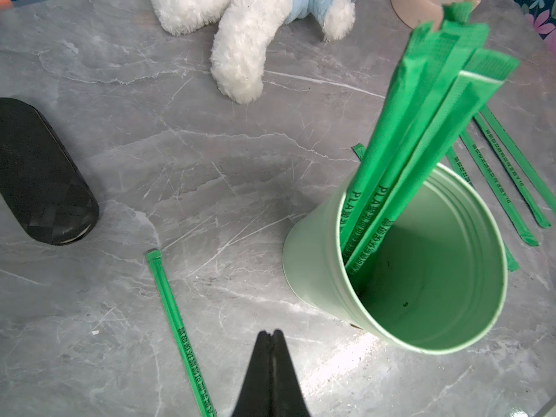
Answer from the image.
Q: distance between point 190,71 and the black oval case at 30,169? Tell me briefly.
Around 205 millimetres, point to point.
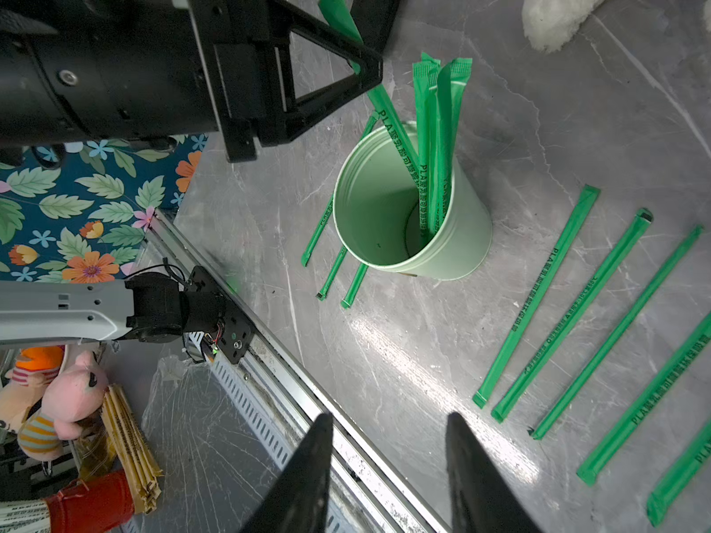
Q: distance between point 78,253 and the bench at 631,115? Tell me briefly.
Around 940 millimetres, point to point.
